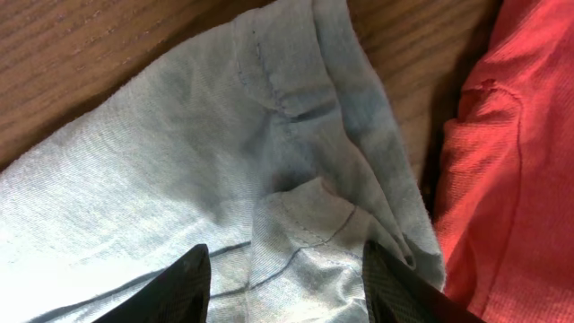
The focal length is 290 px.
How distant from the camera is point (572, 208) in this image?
78 mm

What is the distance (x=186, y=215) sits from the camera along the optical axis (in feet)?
0.349

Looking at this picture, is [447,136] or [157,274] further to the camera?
[157,274]

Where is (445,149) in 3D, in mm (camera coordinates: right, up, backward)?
(53, 4, -95)

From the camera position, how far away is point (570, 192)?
0.256ft

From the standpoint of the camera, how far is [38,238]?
0.360ft

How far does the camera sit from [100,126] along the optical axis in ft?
0.315

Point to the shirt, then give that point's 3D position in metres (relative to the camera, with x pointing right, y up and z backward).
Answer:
(180, 161), at (-0.036, -0.001, -0.100)

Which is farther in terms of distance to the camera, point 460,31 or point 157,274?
point 157,274

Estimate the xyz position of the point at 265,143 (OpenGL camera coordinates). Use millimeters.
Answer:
(-6, 6, -96)

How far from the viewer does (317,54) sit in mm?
85

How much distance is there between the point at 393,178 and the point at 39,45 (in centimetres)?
12.3

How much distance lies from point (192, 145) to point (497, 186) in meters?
0.100

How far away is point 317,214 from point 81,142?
83 millimetres

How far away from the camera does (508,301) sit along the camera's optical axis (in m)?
0.085

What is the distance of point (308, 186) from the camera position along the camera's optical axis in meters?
0.094

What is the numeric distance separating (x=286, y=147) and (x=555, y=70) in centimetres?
7.9

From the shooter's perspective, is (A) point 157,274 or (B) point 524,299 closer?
(B) point 524,299
